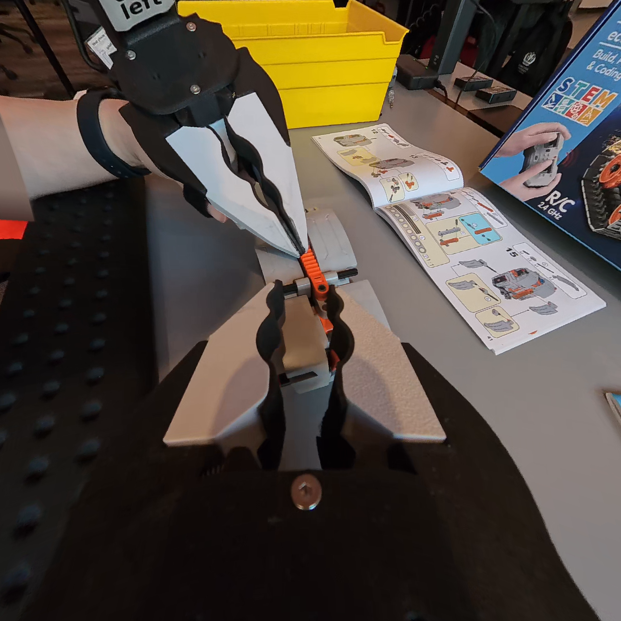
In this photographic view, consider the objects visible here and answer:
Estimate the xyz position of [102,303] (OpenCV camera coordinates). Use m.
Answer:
(-0.151, -0.005, 0.190)

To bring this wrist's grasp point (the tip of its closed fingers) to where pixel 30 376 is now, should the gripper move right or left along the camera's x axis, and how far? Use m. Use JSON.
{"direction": "left", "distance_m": 0.169}

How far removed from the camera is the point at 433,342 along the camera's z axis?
201 mm

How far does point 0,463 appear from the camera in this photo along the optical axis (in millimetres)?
133

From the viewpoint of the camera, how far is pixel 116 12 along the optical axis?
0.139 m

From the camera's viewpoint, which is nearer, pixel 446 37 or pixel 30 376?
pixel 30 376

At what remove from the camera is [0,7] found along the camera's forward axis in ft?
9.496

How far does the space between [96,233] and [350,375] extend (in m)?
0.265

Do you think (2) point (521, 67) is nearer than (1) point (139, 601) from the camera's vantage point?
No

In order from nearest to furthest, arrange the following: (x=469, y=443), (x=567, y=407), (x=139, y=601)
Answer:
1. (x=139, y=601)
2. (x=469, y=443)
3. (x=567, y=407)

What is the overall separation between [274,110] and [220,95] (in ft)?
0.109

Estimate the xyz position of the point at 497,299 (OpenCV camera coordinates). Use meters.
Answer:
(0.161, -0.009, 0.224)

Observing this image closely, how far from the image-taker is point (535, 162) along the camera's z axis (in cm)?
25.7

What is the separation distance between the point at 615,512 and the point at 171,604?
9.03 inches

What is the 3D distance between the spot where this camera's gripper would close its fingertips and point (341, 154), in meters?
0.287

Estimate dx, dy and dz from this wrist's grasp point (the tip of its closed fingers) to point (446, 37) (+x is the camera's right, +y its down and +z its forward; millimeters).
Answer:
(264, -514, 351)

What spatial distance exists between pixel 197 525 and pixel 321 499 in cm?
2.2

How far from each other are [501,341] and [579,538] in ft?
0.383

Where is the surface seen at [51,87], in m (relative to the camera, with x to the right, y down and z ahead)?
(-2.095, -1.801, 2.108)

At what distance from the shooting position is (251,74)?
0.536 ft

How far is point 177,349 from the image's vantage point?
19.3cm

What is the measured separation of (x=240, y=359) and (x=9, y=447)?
0.511ft

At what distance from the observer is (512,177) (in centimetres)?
27.4

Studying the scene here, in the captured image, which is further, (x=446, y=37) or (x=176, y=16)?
(x=446, y=37)

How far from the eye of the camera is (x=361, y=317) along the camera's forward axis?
10.7 centimetres

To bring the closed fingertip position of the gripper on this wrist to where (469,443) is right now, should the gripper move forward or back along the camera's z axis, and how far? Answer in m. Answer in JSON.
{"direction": "back", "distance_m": 0.091}

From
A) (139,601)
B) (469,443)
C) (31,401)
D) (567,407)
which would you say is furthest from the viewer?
(567,407)
